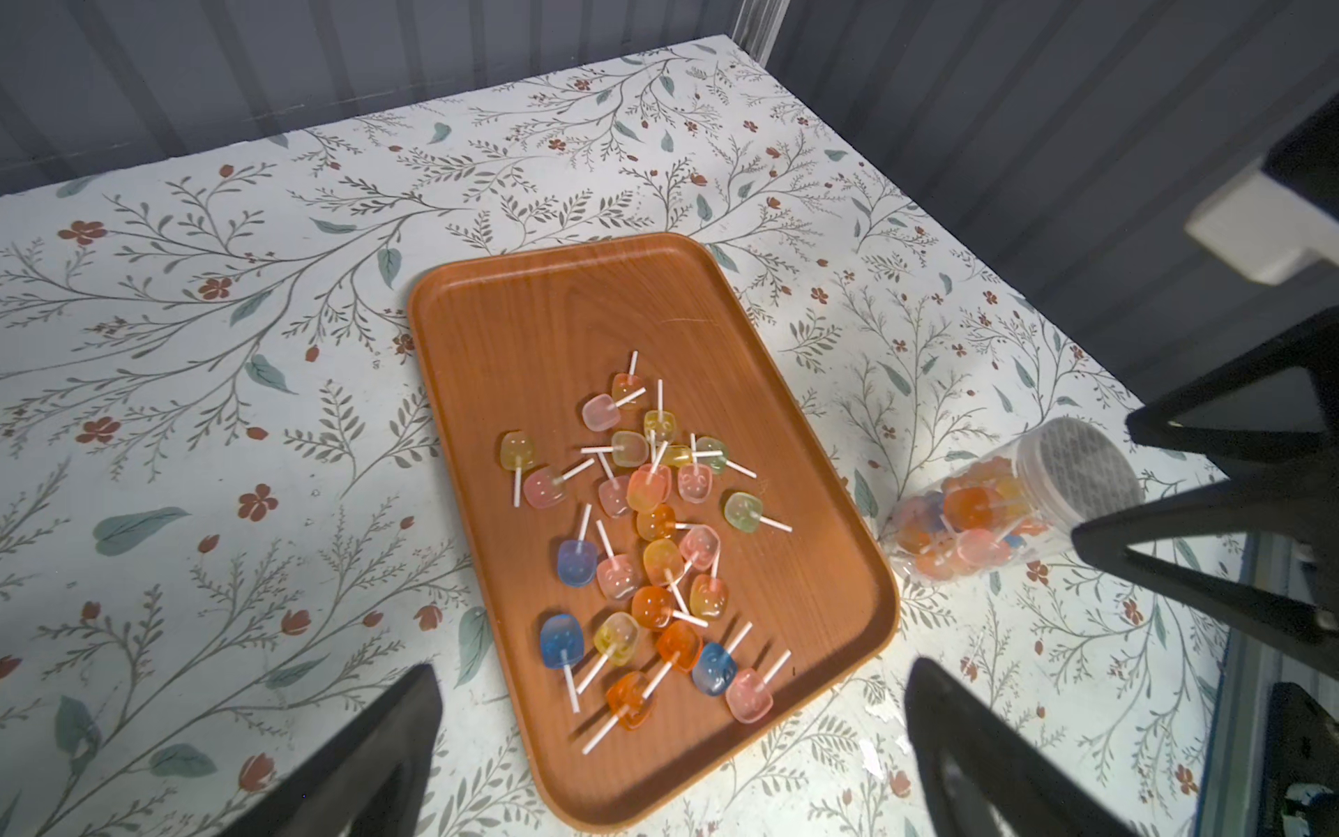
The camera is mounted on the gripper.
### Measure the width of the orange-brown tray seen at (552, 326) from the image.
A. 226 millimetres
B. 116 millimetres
A

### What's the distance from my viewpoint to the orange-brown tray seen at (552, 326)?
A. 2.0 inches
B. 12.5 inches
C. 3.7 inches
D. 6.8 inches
B

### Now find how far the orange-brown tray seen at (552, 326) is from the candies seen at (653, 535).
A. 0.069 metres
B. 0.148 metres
B

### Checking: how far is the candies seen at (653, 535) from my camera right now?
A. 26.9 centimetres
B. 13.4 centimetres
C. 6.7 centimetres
A

